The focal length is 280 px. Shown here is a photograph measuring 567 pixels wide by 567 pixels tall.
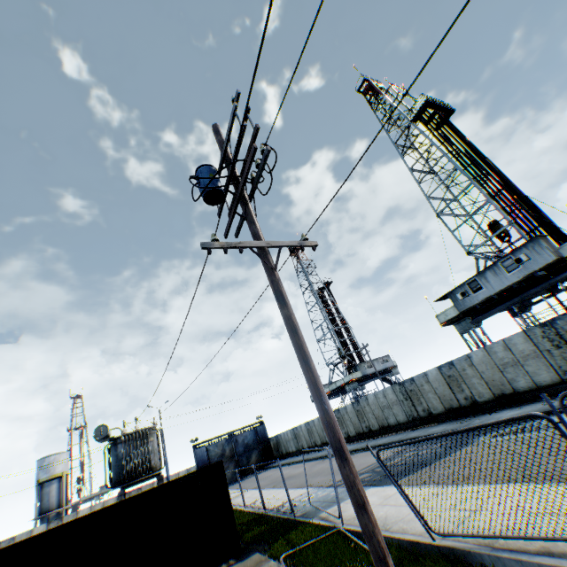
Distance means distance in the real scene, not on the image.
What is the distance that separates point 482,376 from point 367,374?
25480mm

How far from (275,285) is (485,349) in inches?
713

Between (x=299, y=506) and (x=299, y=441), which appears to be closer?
(x=299, y=506)

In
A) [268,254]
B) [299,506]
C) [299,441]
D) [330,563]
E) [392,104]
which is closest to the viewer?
[268,254]

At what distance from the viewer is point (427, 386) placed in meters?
20.9

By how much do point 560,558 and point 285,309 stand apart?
18.8 feet

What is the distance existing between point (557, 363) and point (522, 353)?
4.86 ft

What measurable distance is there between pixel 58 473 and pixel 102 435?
3986 centimetres

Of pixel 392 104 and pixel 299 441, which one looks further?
pixel 299 441

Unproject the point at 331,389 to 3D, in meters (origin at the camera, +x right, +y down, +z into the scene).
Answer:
(7.66, 16.80, 45.00)

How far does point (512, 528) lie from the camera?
5.04 m

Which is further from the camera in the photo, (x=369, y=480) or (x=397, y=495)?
(x=369, y=480)

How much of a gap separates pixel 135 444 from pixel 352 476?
19881 millimetres

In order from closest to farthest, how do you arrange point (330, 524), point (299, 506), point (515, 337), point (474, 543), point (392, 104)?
1. point (474, 543)
2. point (330, 524)
3. point (299, 506)
4. point (515, 337)
5. point (392, 104)

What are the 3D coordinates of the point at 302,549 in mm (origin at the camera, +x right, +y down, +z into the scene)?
(573, 8004, 8523)

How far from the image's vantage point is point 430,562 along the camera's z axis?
5480mm

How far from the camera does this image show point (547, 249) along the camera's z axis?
1714 centimetres

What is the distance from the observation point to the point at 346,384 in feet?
138

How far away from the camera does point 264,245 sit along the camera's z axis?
516cm

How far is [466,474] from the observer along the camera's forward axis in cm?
972

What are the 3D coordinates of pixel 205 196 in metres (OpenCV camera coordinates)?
(-1.70, -1.89, 6.14)

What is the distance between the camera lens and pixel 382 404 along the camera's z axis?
24891mm

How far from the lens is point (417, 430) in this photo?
2092 centimetres
